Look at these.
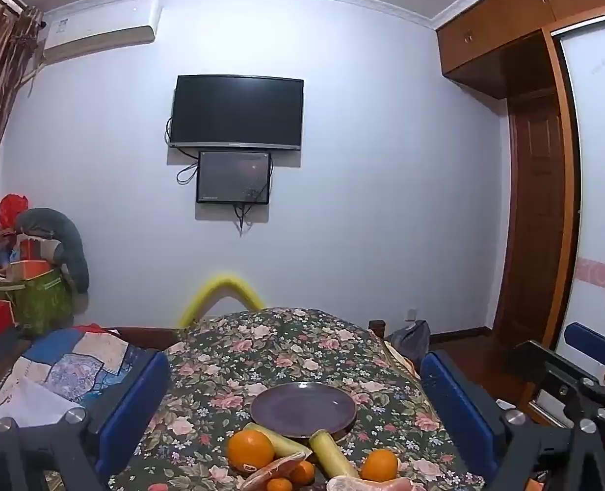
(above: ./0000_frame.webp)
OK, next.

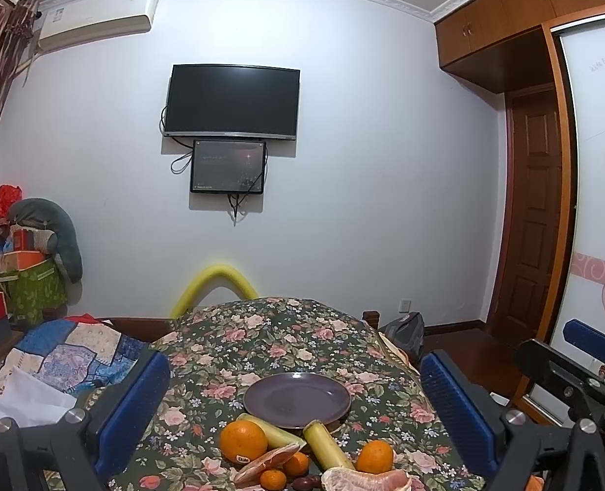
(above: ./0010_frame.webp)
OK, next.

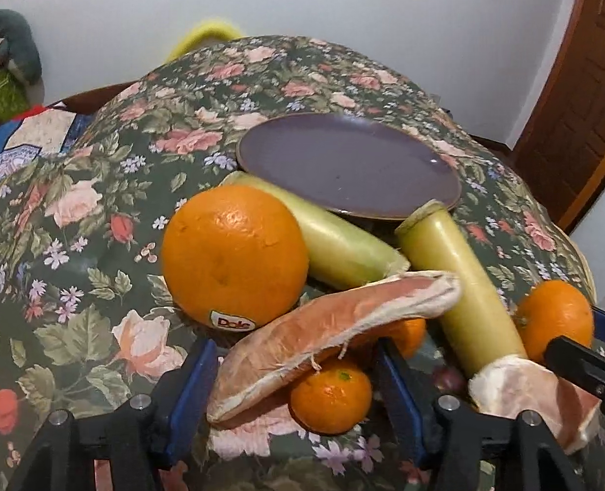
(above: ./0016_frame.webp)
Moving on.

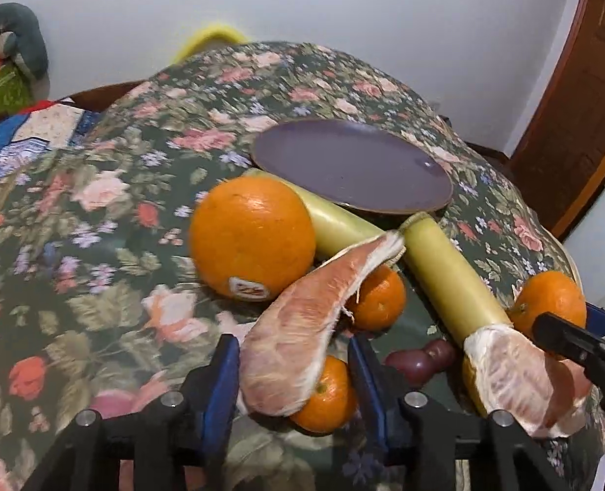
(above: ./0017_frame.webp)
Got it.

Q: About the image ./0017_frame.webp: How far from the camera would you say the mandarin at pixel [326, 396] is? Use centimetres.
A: The mandarin at pixel [326, 396] sits 10.4 centimeters from the camera.
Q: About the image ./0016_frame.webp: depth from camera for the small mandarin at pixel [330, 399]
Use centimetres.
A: The camera sees the small mandarin at pixel [330, 399] at a depth of 10.1 centimeters.
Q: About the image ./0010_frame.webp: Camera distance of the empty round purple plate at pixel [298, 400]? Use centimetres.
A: The distance between the lens and the empty round purple plate at pixel [298, 400] is 51.1 centimeters.
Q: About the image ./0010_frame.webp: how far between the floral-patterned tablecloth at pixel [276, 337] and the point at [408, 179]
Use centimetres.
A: As the crow flies, the floral-patterned tablecloth at pixel [276, 337] to the point at [408, 179] is 150.9 centimeters.
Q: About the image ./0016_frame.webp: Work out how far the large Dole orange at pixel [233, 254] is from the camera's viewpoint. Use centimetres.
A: Relative to the camera, the large Dole orange at pixel [233, 254] sits at a depth of 11.4 centimeters.
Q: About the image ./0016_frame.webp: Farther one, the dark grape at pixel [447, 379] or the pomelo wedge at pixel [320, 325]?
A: Comparing how far the dark grape at pixel [447, 379] and the pomelo wedge at pixel [320, 325] are from the camera, the farther is the dark grape.
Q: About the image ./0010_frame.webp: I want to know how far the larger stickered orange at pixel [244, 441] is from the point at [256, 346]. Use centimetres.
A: The larger stickered orange at pixel [244, 441] and the point at [256, 346] are 37.5 centimeters apart.
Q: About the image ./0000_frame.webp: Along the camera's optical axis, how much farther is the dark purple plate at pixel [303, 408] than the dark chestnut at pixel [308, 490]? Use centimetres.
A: How much farther the dark purple plate at pixel [303, 408] is than the dark chestnut at pixel [308, 490] from the camera: 21.8 centimeters.
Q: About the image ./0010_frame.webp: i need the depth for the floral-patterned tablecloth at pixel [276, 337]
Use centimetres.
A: From the lens, the floral-patterned tablecloth at pixel [276, 337] is about 77.5 centimeters away.
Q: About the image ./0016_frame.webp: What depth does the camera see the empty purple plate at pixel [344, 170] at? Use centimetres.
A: Relative to the camera, the empty purple plate at pixel [344, 170] sits at a depth of 25.3 centimeters.
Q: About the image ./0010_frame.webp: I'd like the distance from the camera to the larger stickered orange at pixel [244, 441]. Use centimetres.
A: The camera sees the larger stickered orange at pixel [244, 441] at a depth of 33.6 centimeters.
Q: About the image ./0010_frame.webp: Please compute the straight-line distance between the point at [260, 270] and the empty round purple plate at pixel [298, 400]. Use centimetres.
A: From the point at [260, 270] to the empty round purple plate at pixel [298, 400] it is 126.1 centimeters.
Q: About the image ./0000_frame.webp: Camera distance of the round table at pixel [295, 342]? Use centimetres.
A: In camera coordinates, the round table at pixel [295, 342] has a depth of 80.3 centimeters.
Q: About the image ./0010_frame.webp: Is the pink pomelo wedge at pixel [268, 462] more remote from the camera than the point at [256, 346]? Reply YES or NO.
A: NO
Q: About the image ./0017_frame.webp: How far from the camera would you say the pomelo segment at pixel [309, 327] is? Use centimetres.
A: The pomelo segment at pixel [309, 327] is at a depth of 10.6 centimeters.
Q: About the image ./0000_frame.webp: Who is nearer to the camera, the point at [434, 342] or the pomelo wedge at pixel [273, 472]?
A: Weighing the point at [434, 342] against the pomelo wedge at pixel [273, 472] for camera distance, the nearer is the pomelo wedge at pixel [273, 472].
